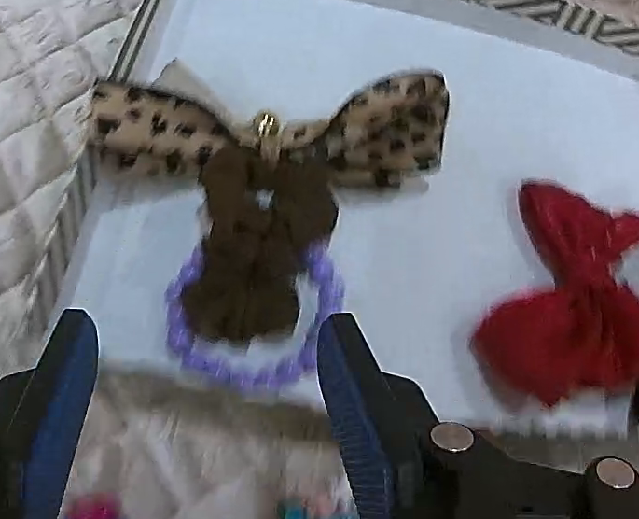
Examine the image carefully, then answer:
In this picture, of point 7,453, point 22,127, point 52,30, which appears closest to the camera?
point 7,453

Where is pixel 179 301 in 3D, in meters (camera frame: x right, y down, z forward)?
(-0.049, 0.015, 0.202)

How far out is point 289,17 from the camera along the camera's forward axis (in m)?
0.284

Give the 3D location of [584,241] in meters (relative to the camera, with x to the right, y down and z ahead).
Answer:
(0.118, -0.005, 0.237)

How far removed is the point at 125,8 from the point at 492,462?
0.945 feet

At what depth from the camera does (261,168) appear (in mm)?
216

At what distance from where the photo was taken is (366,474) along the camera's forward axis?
8.8 centimetres

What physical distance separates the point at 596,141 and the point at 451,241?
0.399 feet

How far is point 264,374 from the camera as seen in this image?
0.669 ft

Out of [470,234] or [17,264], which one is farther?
[470,234]

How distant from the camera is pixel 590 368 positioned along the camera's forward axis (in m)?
0.208

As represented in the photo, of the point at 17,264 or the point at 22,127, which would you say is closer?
the point at 17,264

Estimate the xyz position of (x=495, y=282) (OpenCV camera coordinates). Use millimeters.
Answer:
(76, 11, 240)

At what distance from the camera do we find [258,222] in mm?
198

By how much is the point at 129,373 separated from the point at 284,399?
0.053 metres

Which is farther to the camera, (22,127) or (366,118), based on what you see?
(22,127)

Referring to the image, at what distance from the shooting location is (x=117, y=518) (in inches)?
6.60

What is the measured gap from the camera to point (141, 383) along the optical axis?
0.635 ft

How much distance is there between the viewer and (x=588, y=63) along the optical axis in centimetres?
31.6

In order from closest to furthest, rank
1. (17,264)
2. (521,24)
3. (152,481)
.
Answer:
(152,481) < (17,264) < (521,24)

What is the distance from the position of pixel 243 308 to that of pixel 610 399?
0.165 m

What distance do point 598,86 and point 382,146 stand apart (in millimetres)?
173

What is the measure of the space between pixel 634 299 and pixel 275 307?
0.492 feet
